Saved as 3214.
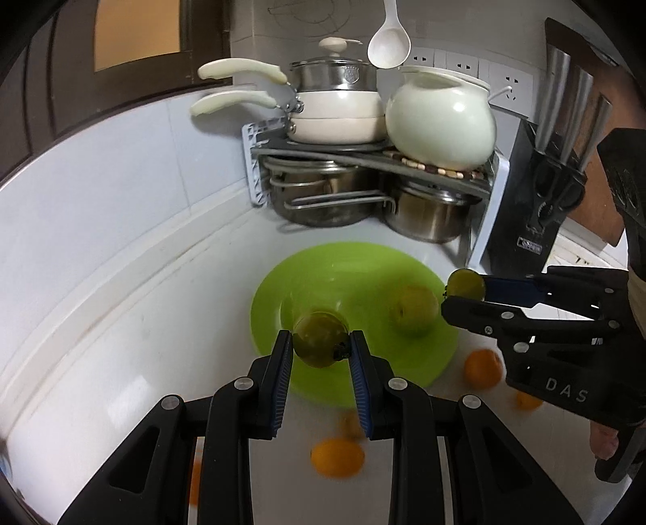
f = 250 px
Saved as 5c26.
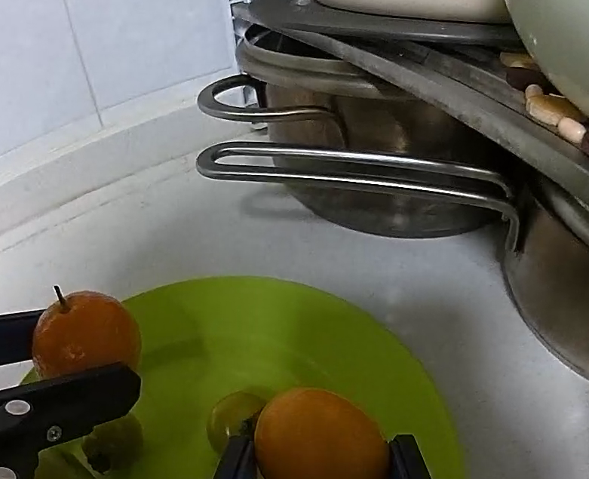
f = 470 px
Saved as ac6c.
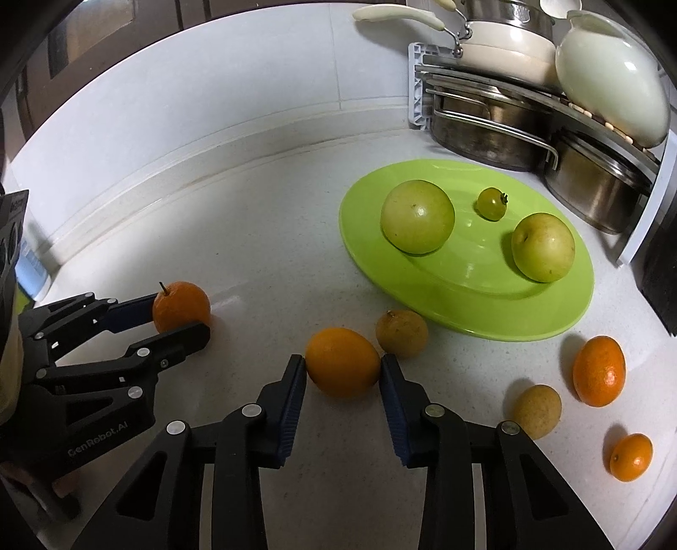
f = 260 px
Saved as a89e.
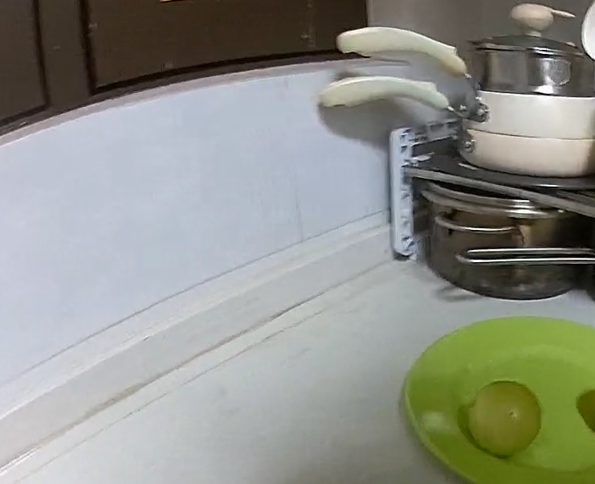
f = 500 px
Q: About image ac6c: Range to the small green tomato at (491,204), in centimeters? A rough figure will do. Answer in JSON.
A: {"estimate_cm": 19}
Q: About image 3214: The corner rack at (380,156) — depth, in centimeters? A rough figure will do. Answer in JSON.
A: {"estimate_cm": 31}
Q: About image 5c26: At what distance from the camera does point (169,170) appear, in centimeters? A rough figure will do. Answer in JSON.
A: {"estimate_cm": 39}
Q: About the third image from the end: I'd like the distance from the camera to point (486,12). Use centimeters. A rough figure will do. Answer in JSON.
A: {"estimate_cm": 19}
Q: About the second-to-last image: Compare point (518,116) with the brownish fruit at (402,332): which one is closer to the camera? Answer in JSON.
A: {"estimate": "brownish fruit at (402,332)"}
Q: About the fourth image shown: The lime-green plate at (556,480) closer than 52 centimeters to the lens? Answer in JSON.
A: {"estimate": true}
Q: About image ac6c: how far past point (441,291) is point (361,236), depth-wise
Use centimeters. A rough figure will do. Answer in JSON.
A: {"estimate_cm": 3}
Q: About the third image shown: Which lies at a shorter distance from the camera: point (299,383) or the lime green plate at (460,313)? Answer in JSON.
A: {"estimate": "point (299,383)"}
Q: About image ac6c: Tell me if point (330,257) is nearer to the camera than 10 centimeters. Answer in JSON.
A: {"estimate": false}
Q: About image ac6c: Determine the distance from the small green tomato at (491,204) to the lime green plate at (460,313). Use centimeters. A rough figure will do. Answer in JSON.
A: {"estimate_cm": 12}
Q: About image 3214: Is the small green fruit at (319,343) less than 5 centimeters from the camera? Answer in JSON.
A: {"estimate": false}
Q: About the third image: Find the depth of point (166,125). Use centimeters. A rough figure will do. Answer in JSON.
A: {"estimate_cm": 25}
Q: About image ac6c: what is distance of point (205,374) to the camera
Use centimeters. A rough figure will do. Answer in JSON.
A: {"estimate_cm": 14}
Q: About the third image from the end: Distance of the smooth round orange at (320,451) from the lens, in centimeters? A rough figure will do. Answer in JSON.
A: {"estimate_cm": 10}
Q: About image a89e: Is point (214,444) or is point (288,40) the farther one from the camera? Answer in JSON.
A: {"estimate": "point (288,40)"}
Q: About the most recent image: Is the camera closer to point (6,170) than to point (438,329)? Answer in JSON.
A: {"estimate": true}
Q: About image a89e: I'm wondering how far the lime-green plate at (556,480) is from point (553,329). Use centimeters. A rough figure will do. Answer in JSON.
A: {"estimate_cm": 18}
